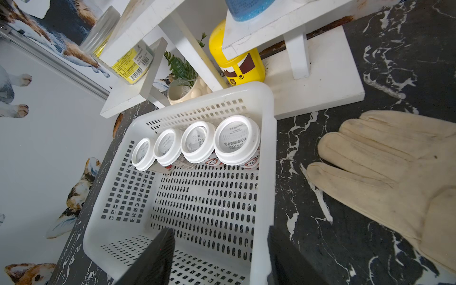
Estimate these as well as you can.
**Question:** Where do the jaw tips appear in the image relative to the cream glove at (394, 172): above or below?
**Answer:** Below.

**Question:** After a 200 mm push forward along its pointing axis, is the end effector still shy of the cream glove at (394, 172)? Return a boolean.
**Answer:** False

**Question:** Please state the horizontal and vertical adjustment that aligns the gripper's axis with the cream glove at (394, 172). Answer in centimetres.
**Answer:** Right by 19.9 cm, down by 2.1 cm.

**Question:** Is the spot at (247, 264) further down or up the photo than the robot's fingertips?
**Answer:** Down.

